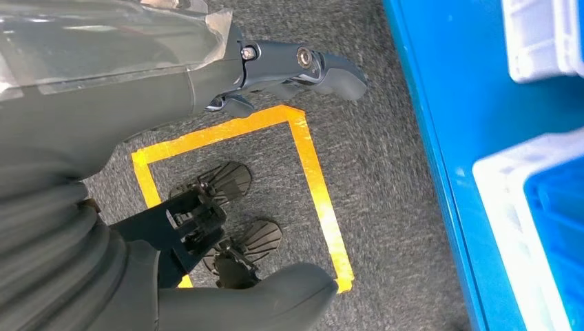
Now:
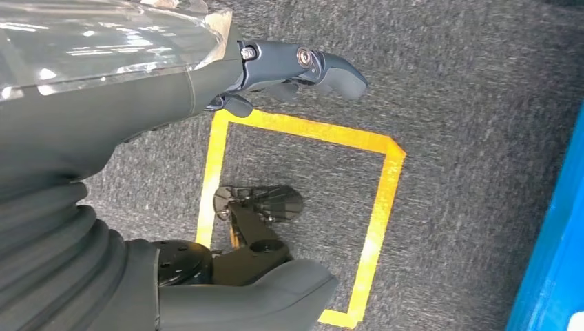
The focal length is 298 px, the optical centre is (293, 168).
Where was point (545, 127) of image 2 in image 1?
hidden
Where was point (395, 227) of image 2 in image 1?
[333, 179]
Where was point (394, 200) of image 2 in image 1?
[318, 155]
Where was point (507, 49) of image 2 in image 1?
out of view
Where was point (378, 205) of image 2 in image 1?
[307, 167]
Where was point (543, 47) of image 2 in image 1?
out of view
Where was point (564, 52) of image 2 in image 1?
out of view
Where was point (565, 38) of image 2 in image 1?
out of view
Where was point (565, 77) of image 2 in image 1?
out of view
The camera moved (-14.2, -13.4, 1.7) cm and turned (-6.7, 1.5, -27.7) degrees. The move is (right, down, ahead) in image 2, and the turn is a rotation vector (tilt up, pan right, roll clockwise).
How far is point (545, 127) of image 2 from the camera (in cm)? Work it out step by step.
Match in image 1: hidden, so can't triangulate
Estimated depth ~ 53.3 cm
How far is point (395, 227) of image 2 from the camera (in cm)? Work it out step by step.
Match in image 1: (333, 179)
Lens distortion: small
Corrected for the turn = (333, 179) rotated by (6.7, -1.5, 27.7) degrees = (324, 161)
Parallax in x = 324 - 395 = -71 px
Pixels from centre = 324 - 293 = 31 px
Depth = (focal length * move right - pixels from centre * move ahead) / parallax = (298 * (-14.2) - 31 * 1.7) / (-71) = (-4231.6 - 52.7) / (-71) = -4284.3 / (-71) = 60.3 cm
